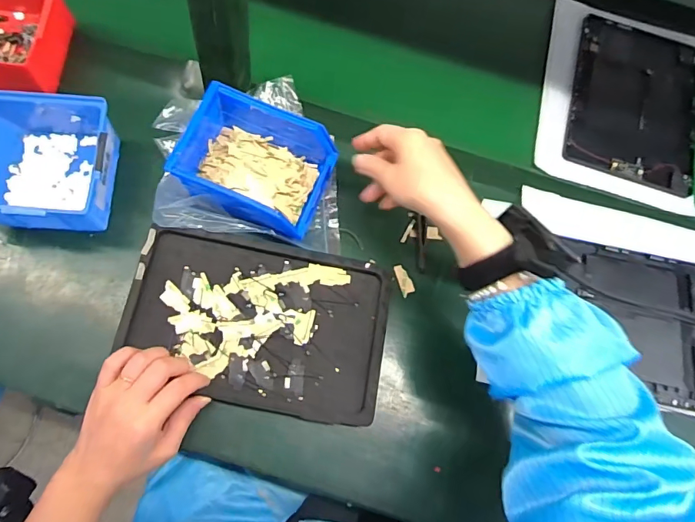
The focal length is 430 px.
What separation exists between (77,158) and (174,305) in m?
0.209

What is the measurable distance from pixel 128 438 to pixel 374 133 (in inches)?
13.30

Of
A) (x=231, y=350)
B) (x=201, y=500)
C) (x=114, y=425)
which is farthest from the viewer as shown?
(x=201, y=500)

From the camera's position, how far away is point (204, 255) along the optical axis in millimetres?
429

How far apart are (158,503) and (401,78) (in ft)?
2.036

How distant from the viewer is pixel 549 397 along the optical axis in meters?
0.323

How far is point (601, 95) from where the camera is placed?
60.5 centimetres

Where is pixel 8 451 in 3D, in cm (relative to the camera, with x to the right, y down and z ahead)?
(-82.9, 46.5, 97.3)

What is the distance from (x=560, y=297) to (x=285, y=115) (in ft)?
0.955

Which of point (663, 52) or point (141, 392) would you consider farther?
point (663, 52)

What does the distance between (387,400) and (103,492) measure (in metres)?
0.262

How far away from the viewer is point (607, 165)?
1.867 ft

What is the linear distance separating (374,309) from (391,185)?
12.6 centimetres

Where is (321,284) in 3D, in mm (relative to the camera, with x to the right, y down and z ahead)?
(-28, 24, 440)

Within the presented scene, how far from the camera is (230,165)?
0.445 metres

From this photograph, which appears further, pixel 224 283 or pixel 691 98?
pixel 691 98

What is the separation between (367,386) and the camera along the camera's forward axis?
41.1 cm

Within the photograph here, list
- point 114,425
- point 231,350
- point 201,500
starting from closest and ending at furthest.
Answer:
point 114,425 < point 231,350 < point 201,500

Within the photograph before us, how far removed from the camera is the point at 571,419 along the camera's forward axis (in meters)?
0.315

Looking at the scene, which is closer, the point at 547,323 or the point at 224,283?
the point at 547,323

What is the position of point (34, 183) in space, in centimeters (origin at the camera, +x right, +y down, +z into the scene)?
(-33.9, -8.4, 43.4)

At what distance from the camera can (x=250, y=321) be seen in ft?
1.350

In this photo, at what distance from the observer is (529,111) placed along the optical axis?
57.5 cm
